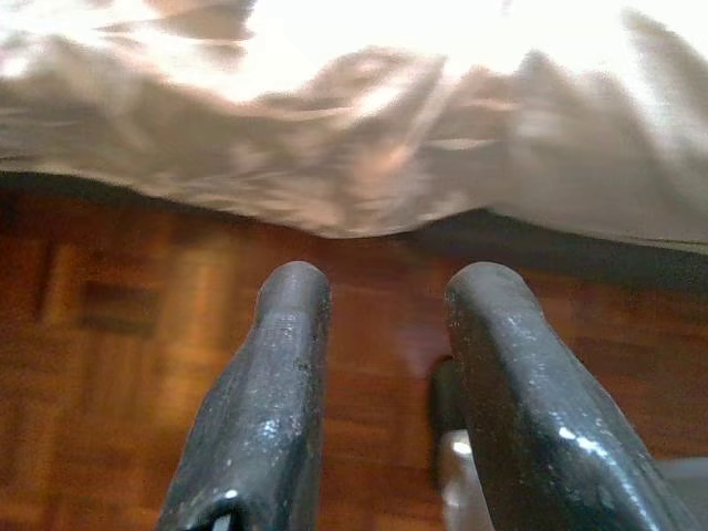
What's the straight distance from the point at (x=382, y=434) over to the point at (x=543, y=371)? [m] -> 0.650
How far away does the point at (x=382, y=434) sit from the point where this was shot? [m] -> 0.668
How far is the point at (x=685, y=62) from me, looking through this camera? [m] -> 0.255
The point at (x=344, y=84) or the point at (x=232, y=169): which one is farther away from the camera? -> point at (x=232, y=169)
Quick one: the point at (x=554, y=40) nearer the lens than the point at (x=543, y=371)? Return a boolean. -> false
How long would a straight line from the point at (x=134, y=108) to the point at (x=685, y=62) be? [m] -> 0.329
